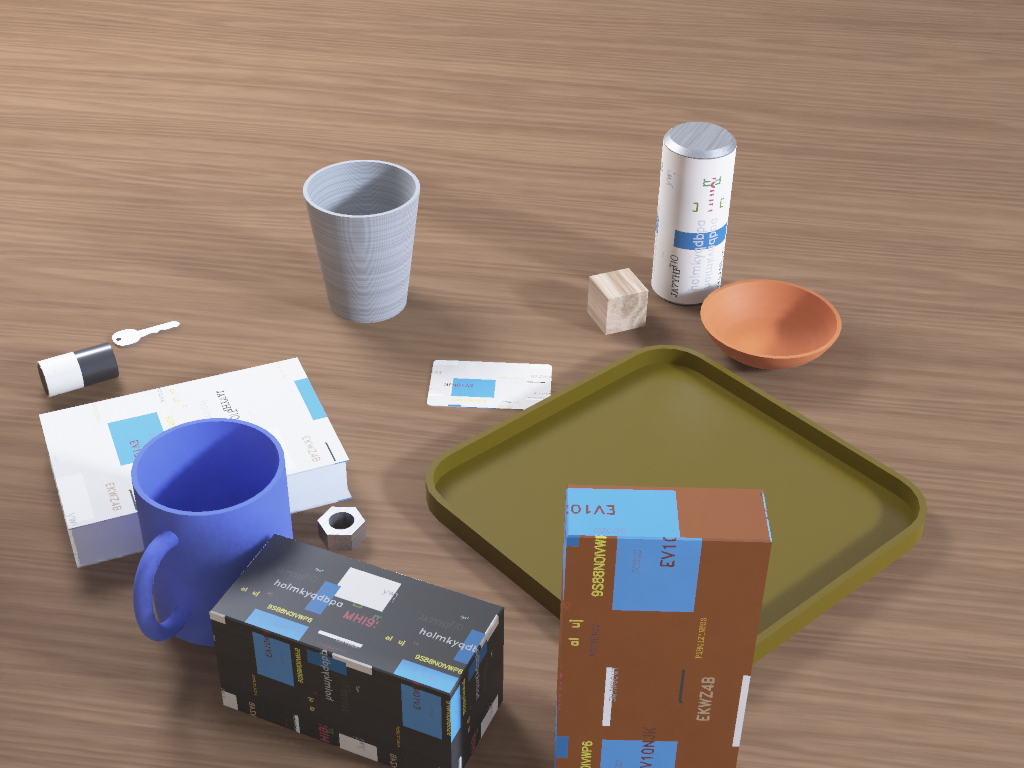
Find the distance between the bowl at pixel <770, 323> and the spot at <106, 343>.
Roughly 48.6 centimeters.
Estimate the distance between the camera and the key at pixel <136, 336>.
Roughly 109.4 centimeters.
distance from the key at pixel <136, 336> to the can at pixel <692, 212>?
Roughly 41.9 centimeters.
